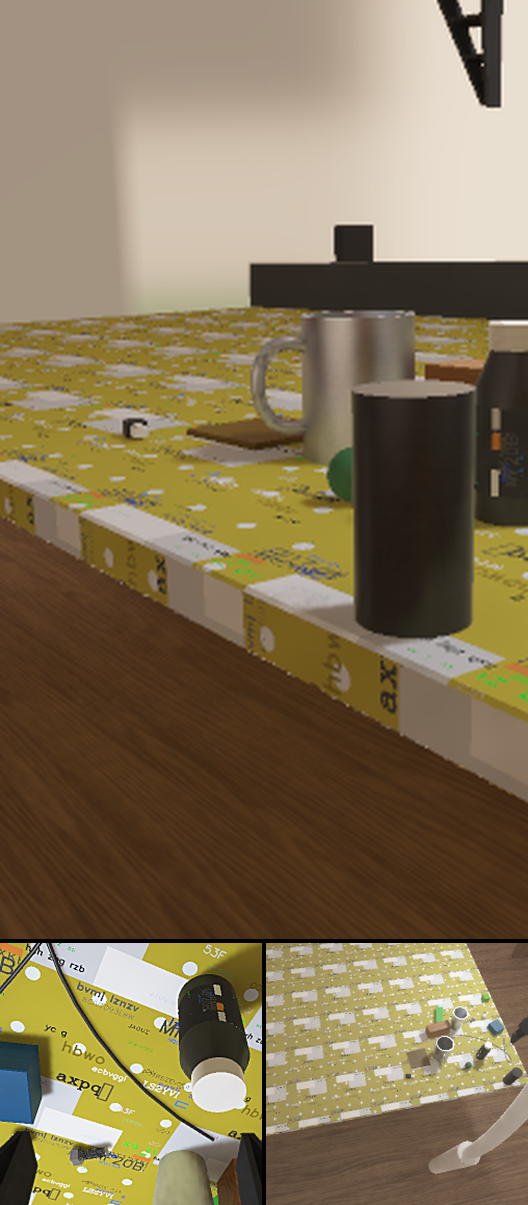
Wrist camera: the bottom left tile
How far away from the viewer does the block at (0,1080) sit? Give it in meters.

0.331

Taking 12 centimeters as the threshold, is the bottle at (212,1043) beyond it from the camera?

yes

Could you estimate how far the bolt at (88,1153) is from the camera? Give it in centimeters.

41.7

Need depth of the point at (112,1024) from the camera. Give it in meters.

0.332

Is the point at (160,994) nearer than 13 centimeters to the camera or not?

no

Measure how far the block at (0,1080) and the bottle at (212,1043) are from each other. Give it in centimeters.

17.1

